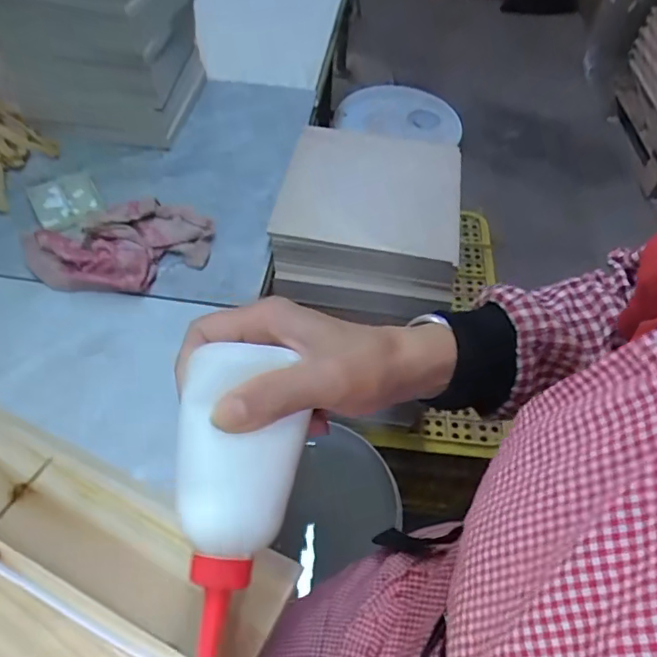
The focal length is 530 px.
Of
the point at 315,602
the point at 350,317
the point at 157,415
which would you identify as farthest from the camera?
the point at 350,317

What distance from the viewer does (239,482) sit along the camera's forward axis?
0.254m

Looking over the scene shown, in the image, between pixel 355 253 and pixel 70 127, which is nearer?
pixel 355 253

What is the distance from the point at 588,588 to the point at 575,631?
0.014 metres

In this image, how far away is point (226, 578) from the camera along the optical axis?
24.5 centimetres

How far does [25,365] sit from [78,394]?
61 millimetres

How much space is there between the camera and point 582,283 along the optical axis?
35.9cm

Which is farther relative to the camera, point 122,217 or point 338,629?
point 122,217

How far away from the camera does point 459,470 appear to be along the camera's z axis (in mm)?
928

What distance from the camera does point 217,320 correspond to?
285mm

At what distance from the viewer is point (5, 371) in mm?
449

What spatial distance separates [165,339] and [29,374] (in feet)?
0.377

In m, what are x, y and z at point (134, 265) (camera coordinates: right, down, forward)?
(-0.183, -0.060, 0.495)

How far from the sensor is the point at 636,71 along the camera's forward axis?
5.807 ft

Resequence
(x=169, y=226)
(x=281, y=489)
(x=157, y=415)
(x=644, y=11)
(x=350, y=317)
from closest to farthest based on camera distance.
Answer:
(x=281, y=489) → (x=157, y=415) → (x=169, y=226) → (x=350, y=317) → (x=644, y=11)

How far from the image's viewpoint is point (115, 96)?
1.940ft

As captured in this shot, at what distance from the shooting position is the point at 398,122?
1256 millimetres

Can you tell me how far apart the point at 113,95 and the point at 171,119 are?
2.82 inches

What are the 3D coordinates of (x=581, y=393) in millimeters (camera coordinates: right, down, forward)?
(103, 27, 216)

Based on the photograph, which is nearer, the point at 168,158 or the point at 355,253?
the point at 355,253

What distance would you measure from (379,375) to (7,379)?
343 millimetres

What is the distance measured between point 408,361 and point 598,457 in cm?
11.9

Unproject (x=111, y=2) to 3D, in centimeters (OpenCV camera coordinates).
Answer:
(-21.5, -32.3, 51.9)
